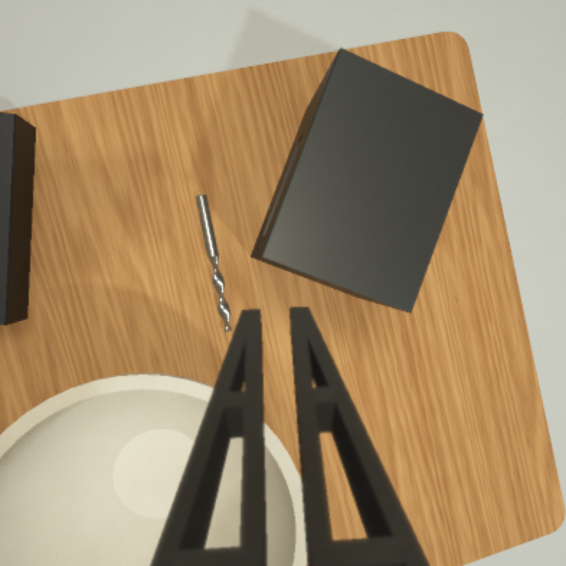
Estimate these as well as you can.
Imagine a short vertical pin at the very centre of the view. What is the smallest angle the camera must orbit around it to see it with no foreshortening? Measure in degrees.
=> about 81 degrees
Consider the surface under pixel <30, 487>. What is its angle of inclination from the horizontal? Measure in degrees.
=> about 56 degrees
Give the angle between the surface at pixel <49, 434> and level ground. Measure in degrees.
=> about 62 degrees
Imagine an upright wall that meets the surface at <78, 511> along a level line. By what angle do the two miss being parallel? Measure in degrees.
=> about 43 degrees
